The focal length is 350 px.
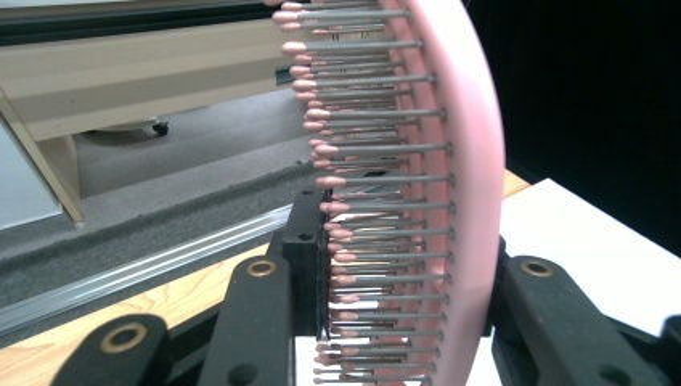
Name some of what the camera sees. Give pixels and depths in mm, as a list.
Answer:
- pink hairbrush (476, 161): 66 mm

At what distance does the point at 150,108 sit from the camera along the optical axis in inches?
45.36

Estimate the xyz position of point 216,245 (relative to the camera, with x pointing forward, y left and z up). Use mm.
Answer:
(1175, 422, -176)

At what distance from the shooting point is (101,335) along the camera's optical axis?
57mm

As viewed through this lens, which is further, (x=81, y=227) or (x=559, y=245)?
(x=81, y=227)

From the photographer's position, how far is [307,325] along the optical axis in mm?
84

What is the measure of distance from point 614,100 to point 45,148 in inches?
62.84

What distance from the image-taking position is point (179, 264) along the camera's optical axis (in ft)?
3.658

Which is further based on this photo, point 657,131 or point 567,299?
point 657,131

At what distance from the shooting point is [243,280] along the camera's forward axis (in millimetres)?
70

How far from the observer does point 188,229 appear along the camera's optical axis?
4.035 ft

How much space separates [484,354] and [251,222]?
1058 mm

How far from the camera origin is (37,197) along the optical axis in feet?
3.598

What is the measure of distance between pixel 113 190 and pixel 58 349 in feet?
4.119

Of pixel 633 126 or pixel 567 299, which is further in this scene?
pixel 633 126

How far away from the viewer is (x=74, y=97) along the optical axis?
1.020 m

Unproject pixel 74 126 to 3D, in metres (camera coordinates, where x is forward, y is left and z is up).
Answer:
(1.062, 0.818, 0.206)

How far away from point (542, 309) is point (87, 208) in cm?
156.4
